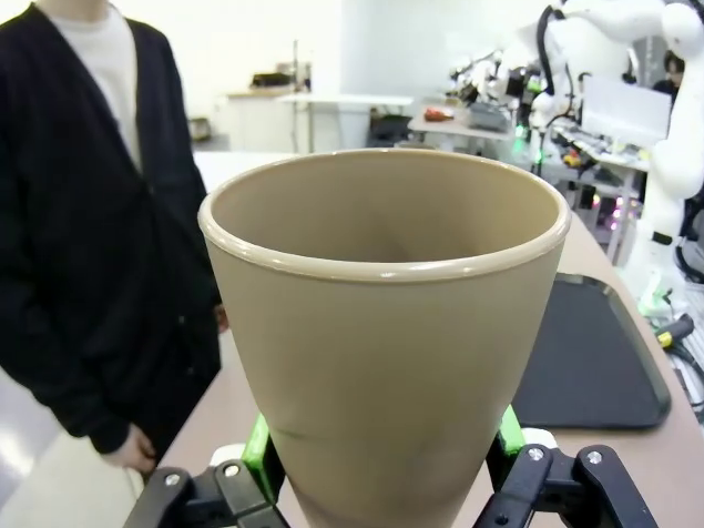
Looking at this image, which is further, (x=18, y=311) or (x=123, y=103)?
(x=123, y=103)

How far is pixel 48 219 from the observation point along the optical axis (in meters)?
0.385

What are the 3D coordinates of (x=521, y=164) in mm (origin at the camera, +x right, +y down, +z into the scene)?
(942, -554, 2066)

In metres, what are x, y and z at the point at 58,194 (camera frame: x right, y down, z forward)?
(-0.352, -0.084, 0.388)

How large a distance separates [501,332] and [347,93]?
4.122 meters

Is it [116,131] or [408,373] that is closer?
[408,373]

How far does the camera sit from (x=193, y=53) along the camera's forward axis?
4.574m

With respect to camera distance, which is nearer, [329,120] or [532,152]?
[532,152]

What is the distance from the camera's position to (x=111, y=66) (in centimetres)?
43.1

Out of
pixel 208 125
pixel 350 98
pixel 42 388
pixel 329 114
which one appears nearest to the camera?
pixel 42 388

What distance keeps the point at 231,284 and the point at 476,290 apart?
4.1cm

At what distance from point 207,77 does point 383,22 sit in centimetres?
236.1

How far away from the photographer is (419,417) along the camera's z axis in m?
0.071

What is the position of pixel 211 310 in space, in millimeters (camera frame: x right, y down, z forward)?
(-241, 78, 659)

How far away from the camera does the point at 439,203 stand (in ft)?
0.382

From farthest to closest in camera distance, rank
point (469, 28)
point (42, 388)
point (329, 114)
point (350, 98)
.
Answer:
point (469, 28) → point (329, 114) → point (350, 98) → point (42, 388)

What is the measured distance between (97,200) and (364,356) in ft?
1.635

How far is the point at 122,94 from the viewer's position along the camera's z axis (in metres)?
0.453

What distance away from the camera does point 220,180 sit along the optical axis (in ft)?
3.599

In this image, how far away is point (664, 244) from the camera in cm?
73.5

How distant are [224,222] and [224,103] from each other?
18.116 ft

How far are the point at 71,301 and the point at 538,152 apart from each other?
7.252ft

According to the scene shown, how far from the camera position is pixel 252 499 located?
8.2 cm
